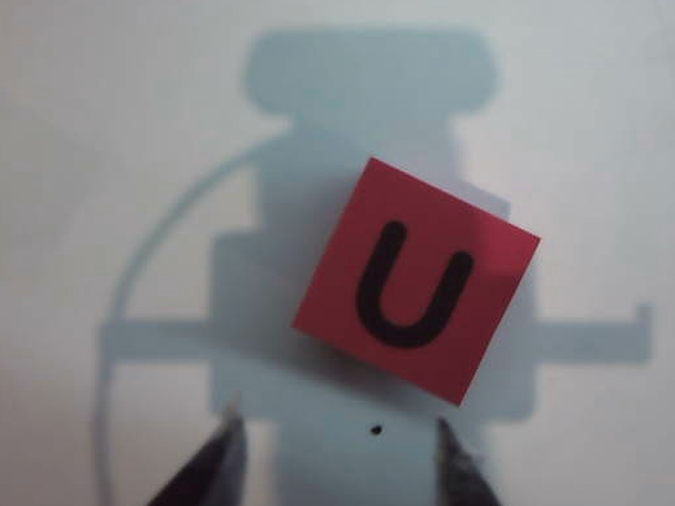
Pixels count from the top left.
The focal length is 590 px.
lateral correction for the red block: right
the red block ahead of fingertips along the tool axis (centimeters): 6.0
